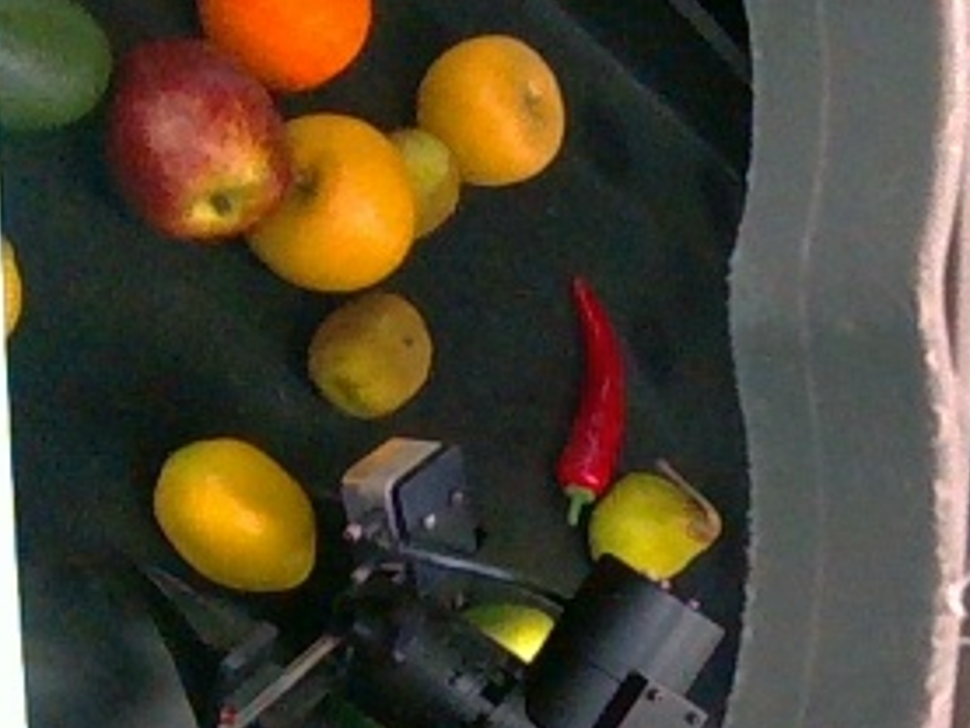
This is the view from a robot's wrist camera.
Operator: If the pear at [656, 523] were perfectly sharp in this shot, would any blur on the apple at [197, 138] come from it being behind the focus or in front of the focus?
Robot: in front of the focus
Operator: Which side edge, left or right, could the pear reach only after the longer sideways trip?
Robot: left
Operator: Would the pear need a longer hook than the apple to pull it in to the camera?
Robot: yes
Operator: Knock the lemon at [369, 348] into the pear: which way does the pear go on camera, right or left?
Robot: right
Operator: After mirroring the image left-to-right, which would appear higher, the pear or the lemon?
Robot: the lemon
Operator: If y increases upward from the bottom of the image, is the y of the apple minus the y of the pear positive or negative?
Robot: positive
